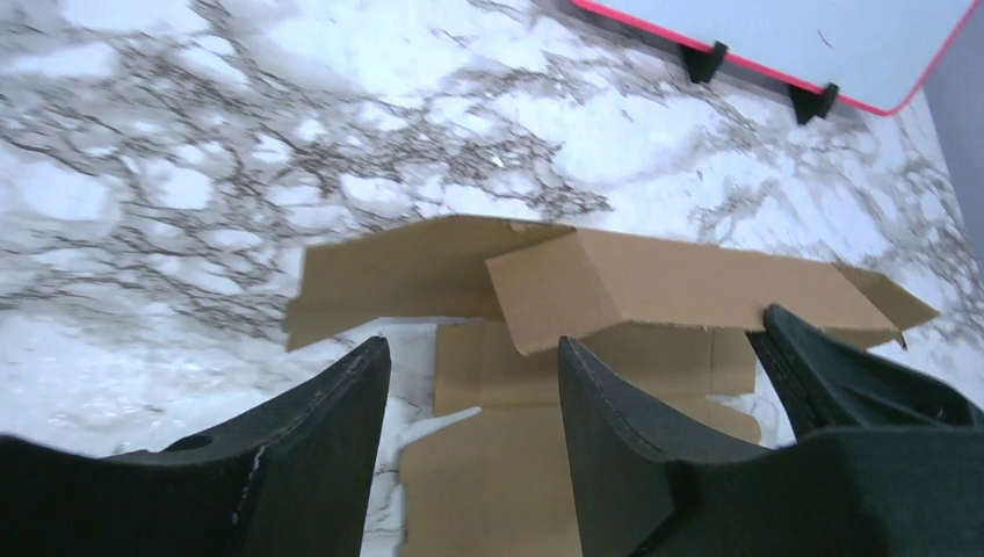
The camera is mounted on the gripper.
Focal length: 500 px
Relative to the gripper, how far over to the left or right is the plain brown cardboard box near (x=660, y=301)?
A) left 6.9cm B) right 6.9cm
B
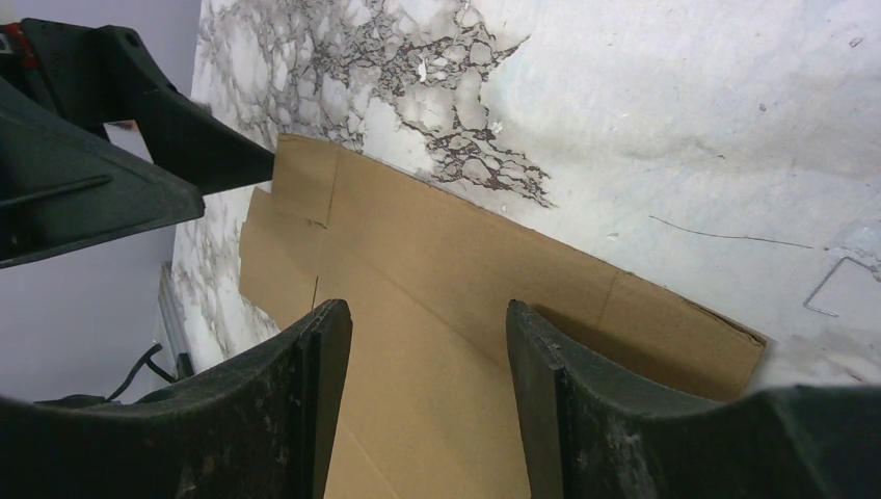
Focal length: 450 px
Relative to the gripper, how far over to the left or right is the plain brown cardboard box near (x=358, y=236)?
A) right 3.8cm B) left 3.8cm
B
